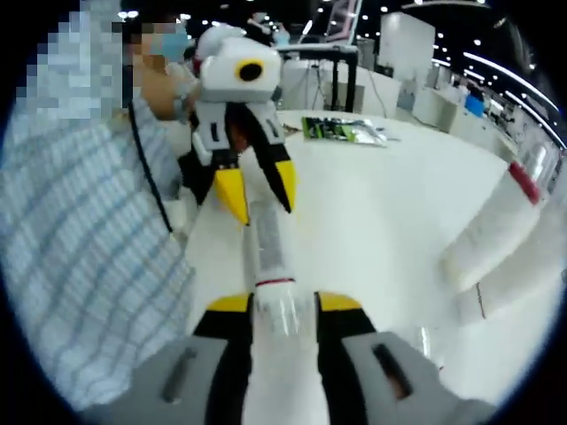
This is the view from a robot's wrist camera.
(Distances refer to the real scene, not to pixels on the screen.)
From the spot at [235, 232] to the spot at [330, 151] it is 192 mm.
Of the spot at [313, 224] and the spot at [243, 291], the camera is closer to the spot at [243, 291].
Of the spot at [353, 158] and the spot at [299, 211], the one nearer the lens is the spot at [299, 211].
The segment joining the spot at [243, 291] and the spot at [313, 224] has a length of 93 mm.
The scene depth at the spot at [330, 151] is 274 mm.
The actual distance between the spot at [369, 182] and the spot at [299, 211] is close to 107 mm.
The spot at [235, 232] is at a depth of 180 mm.
